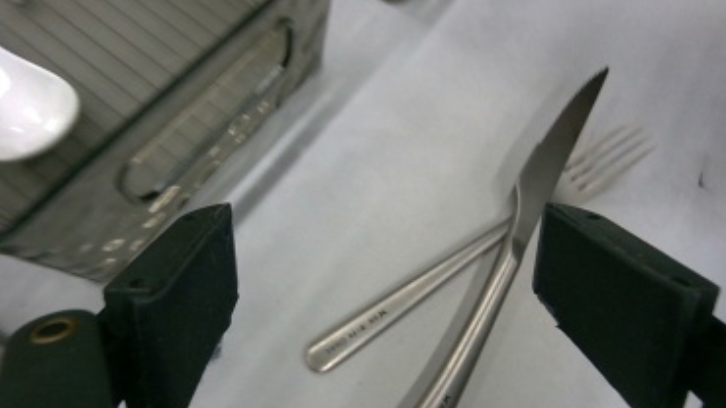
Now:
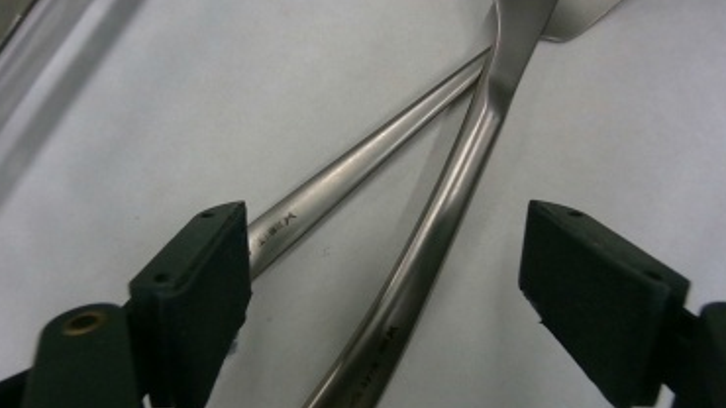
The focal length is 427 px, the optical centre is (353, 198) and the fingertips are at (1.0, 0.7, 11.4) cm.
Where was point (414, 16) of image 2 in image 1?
[465, 190]
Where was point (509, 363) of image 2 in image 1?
out of view
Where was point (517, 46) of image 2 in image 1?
[529, 216]
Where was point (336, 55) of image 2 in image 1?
[415, 209]
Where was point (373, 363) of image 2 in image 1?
out of view
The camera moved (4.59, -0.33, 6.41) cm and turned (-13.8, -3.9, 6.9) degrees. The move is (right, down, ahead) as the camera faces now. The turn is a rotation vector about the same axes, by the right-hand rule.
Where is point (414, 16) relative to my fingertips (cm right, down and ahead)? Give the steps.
Same point in image 1: (465, 190)
Lens distortion: small
With the camera's turn undone = (465, 190) rotated by (13.8, 3.9, -6.9) degrees = (493, 67)
Parallax in x = 493 - 414 = 79 px
Pixels from centre = 493 - 353 = 140 px
Depth = (focal length * move right - pixels from centre * move ahead) / parallax = (427 * 4.59 - 140 * 6.41) / 79 = (1959.93 - 897.4) / 79 = 1062.53 / 79 = 13.4 cm
Right of the camera = (x - centre x) * depth / focal length = (414 - 353) * 13.4 / 427 = 1.9 cm
Down from the camera = (y - centre y) * depth / focal length = (16 - 198) * 13.4 / 427 = -5.7 cm
From the fingertips = (right, down, depth) - fingertips = (1.9, -5.7, 13.4) - (1.0, 0.7, 11.4) = (0.9, -6.4, 2.0) cm
Would the fingertips close on that exact spot? no
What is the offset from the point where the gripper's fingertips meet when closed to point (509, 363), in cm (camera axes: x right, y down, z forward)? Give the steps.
Same point in image 1: out of view, so can't triangulate
Depth ≈ 12.4 cm
Right of the camera = (x - centre x) * depth / focal length = (509 - 353) * 12.4 / 427 = 4.5 cm
Down from the camera = (y - centre y) * depth / focal length = (363 - 198) * 12.4 / 427 = 4.8 cm
From the fingertips = (right, down, depth) - fingertips = (4.5, 4.8, 12.4) - (1.0, 0.7, 11.4) = (3.5, 4.1, 1.0) cm
Would the fingertips close on that exact spot? no
